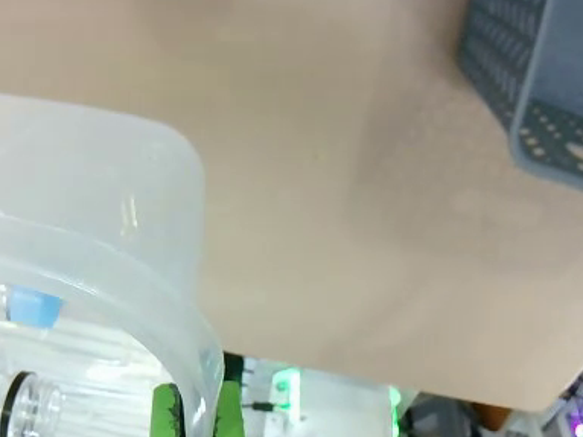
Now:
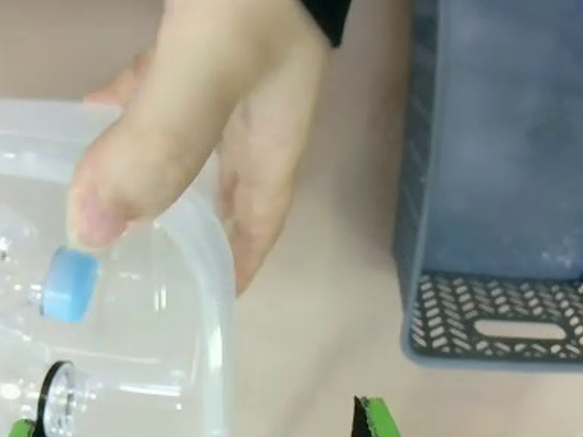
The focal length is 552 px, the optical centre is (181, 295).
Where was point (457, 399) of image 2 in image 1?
[499, 261]
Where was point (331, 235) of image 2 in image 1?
[388, 16]
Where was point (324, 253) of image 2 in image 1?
[377, 39]
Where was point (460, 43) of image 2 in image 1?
out of view
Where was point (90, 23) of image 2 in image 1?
out of view
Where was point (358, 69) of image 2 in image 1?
out of view
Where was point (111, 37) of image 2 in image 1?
out of view
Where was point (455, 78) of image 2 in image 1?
out of view
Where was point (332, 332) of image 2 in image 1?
[370, 150]
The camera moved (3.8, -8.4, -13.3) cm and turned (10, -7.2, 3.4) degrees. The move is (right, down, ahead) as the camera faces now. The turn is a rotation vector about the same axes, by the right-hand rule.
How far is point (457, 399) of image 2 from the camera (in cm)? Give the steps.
Same point in image 1: (499, 261)
Lens distortion: too large to triangulate
Depth ≈ 51.3 cm
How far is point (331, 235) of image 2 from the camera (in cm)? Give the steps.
Same point in image 1: (388, 16)
Lens distortion: too large to triangulate
Depth ≈ 44.9 cm
